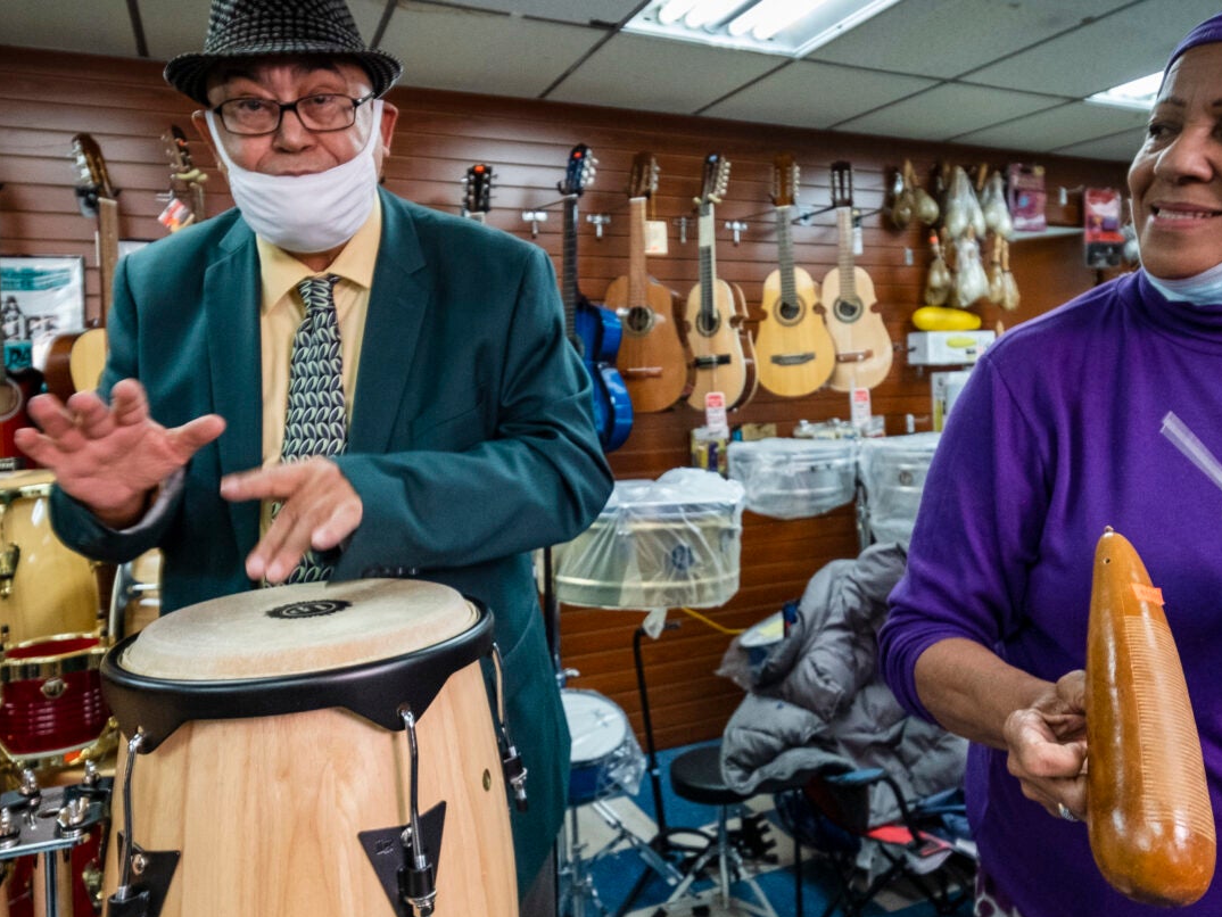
Can you tell how far the plastic bag covering drum located at x=657, y=544 is from the camera? -> 196 cm.
Tell me the actual length of the plastic bag covering drum located at x=657, y=544. -> 35 cm.
I'd like the distance from the camera to the eyeglasses located at x=273, y=113. -> 109 cm.
What distance separates the plastic bag covering drum located at x=657, y=544 from the eyeglasses located at x=273, y=113? -> 106 cm.
